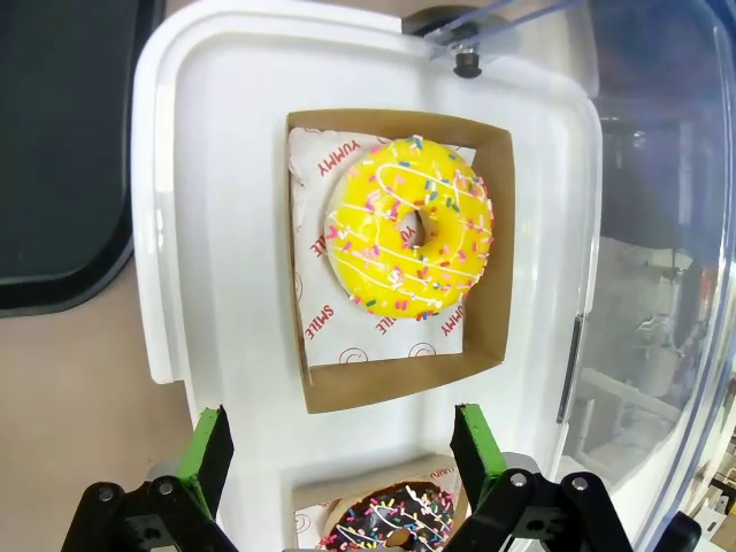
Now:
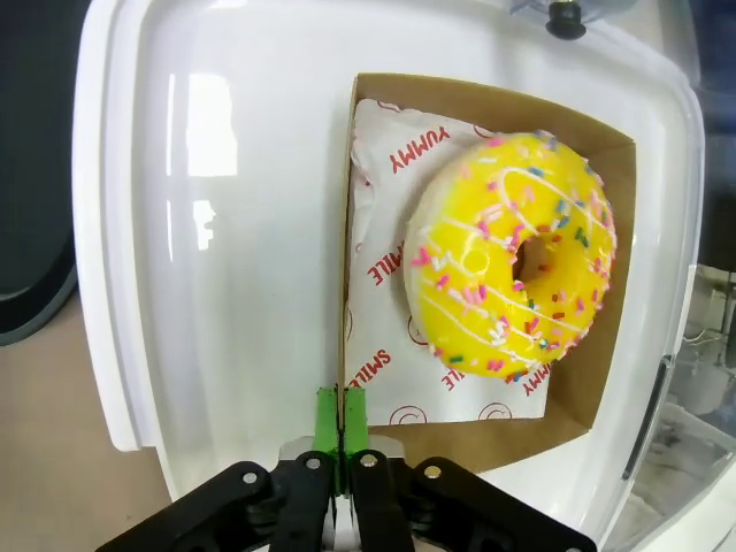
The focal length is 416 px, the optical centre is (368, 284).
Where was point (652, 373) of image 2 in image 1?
[570, 330]
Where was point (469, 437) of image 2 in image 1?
[415, 369]
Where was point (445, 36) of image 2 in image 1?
[383, 78]
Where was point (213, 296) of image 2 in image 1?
[225, 267]
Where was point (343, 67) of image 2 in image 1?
[312, 105]
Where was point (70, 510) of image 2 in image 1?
[100, 458]
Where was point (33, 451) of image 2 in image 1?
[72, 405]
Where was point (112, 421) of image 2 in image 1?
[154, 359]
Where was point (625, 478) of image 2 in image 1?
[559, 422]
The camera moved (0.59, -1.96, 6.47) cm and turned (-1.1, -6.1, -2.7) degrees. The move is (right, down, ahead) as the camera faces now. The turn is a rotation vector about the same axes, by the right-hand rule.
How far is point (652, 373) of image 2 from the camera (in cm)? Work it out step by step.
In image 1: (570, 330)
Lens distortion: too large to triangulate
Depth by eye ≈ 22.3 cm
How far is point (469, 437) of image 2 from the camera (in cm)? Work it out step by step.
In image 1: (415, 369)
Lens distortion: too large to triangulate
Depth by eye ≈ 16.6 cm
